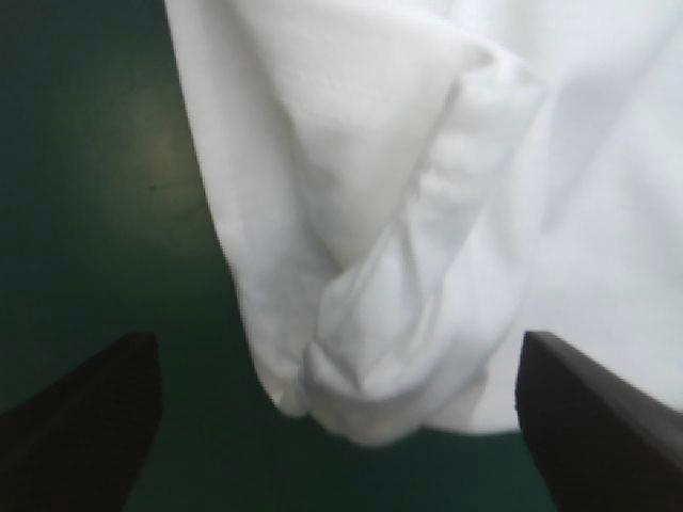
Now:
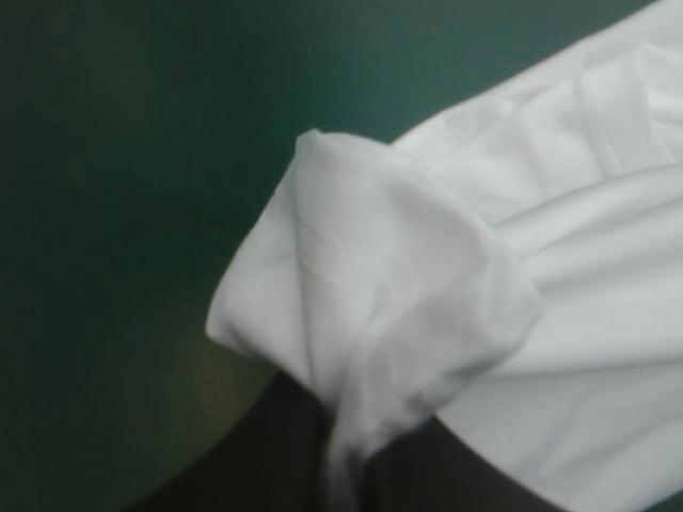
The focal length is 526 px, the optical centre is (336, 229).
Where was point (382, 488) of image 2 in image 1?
on the gripper
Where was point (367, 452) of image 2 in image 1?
on the gripper
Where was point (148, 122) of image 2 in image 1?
out of view
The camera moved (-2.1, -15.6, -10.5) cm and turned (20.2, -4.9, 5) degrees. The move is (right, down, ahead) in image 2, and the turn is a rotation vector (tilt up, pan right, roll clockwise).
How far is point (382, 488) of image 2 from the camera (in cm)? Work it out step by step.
In image 1: it moves with the camera, so can't triangulate
Depth by eye ≈ 6.3 cm
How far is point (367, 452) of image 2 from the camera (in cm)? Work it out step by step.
In image 1: it moves with the camera, so can't triangulate
Depth by eye ≈ 7.2 cm
